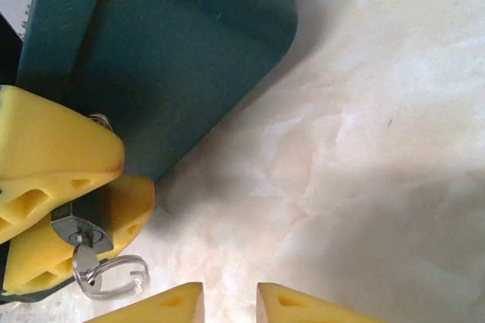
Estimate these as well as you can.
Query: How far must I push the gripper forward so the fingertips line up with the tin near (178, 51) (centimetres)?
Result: 5.1 centimetres.
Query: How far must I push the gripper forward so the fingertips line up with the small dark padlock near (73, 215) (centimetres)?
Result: 2.7 centimetres.
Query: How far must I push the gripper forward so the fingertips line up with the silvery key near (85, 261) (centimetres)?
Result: 3.0 centimetres.
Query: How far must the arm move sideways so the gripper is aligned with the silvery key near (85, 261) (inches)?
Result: Left 2.0 inches.
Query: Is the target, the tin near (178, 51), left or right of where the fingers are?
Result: Left.
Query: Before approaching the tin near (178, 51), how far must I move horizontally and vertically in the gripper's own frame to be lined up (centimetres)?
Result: Left 1.7 centimetres and up 5.5 centimetres.
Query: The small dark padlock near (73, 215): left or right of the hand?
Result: Left.
